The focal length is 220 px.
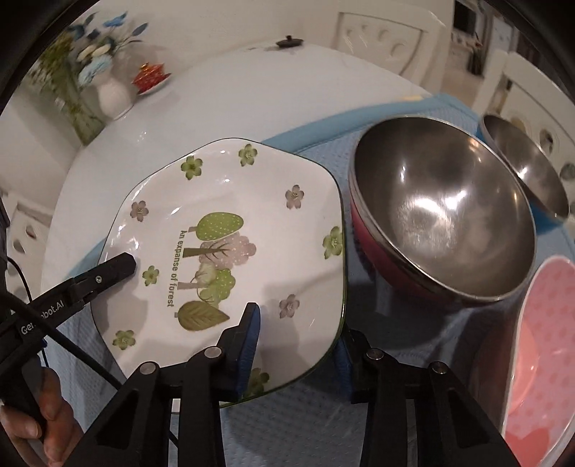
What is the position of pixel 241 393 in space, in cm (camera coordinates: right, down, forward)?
(-1.7, 5.0, 6.8)

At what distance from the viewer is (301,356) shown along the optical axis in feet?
0.319

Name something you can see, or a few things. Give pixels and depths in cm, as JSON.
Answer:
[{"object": "blue mat", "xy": [305, 424], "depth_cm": 10.3}]

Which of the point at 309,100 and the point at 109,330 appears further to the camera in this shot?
the point at 309,100

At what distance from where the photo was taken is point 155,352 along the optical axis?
117 millimetres

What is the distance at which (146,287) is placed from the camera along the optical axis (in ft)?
0.450

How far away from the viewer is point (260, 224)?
0.152 m

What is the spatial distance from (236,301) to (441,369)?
116 millimetres

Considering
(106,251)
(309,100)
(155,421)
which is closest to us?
(155,421)

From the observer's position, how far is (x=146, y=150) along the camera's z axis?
0.249m

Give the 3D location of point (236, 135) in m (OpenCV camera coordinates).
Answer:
(-0.059, -0.133, 0.218)

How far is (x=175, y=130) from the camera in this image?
25.5cm

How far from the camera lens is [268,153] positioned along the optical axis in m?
0.149

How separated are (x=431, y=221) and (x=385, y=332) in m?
0.082

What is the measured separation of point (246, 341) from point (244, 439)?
8.0cm

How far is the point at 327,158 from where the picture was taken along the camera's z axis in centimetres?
17.3

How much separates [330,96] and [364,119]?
94 mm
